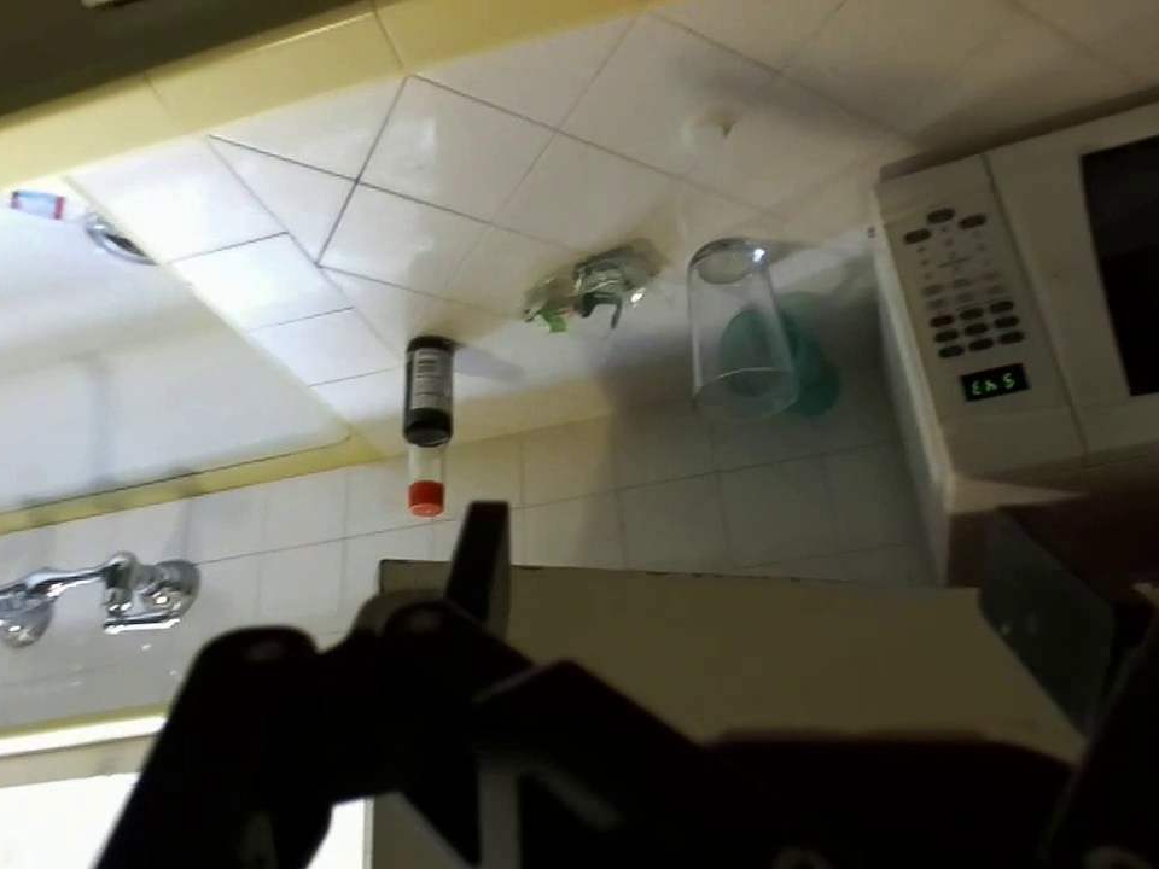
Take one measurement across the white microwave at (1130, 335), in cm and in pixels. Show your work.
Actual size ≈ 25.4 cm
Opposite edges: (1103, 120), (1150, 482)
Apparent size = sqrt((1150 - 1103)^2 + (482 - 120)^2) = 365 px
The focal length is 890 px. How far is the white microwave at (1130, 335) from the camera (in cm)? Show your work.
Distance = focal length * actual size / apparent size = 890 * 25.4 / 365 = 61.9 cm
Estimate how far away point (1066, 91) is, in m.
0.617
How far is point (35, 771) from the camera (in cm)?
107.3
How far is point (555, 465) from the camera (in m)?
0.994
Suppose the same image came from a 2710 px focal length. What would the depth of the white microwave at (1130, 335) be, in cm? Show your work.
Distance = focal length * actual size / apparent size = 2710 * 25.4 / 365 = 188.6 cm
